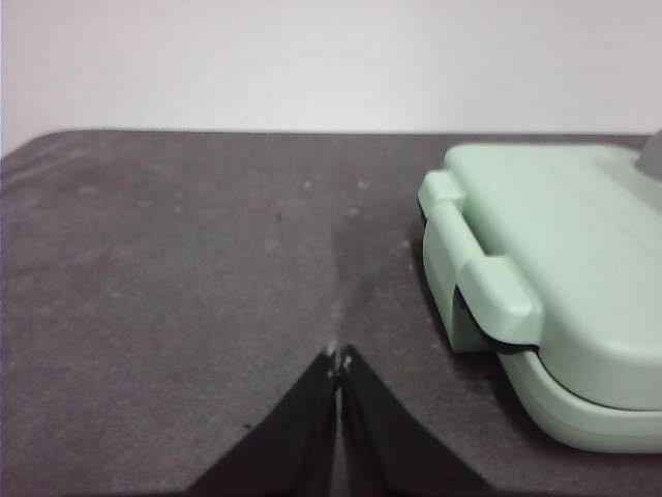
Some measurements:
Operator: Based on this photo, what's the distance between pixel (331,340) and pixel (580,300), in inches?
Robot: 6.2 inches
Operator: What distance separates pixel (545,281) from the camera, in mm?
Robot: 229 millimeters
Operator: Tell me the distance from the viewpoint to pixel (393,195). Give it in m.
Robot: 0.516 meters
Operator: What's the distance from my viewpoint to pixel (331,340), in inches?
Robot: 12.5 inches
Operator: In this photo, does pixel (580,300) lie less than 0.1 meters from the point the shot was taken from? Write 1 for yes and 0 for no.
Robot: 0
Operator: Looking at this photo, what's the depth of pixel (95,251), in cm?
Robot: 40.3 centimeters
